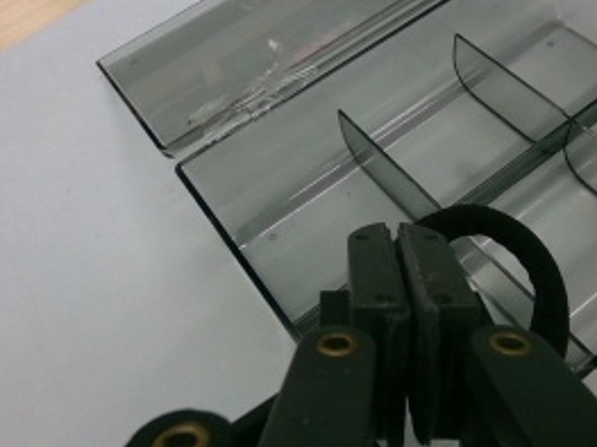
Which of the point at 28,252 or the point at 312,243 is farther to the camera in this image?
the point at 28,252

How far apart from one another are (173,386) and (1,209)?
121 mm

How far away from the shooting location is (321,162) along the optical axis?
0.665 feet

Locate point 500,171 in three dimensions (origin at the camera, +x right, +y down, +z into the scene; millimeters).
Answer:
(71, -18, 167)

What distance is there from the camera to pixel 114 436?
17.0cm

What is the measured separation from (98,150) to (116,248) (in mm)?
55

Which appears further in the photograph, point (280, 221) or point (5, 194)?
point (5, 194)

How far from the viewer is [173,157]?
166 mm

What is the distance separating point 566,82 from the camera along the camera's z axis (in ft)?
0.66

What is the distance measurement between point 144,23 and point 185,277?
0.16 metres

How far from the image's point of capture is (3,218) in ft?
0.74

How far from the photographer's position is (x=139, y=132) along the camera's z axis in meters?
0.23

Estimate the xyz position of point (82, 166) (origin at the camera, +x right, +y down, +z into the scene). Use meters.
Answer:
(-0.096, -0.025, 0.232)

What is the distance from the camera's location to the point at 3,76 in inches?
10.78

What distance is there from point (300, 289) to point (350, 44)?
0.09m

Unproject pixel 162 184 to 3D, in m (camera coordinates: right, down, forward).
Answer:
(-0.058, -0.016, 0.218)

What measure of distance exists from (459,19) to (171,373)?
0.17m

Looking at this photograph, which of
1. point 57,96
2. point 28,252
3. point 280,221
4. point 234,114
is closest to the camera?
point 234,114

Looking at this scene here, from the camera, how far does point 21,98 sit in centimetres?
26.2

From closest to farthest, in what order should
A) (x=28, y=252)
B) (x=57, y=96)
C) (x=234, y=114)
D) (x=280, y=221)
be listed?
(x=234, y=114)
(x=280, y=221)
(x=28, y=252)
(x=57, y=96)

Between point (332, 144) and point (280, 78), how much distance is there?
0.139 ft

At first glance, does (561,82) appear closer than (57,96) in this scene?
Yes

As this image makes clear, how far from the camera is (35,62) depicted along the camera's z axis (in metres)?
0.27
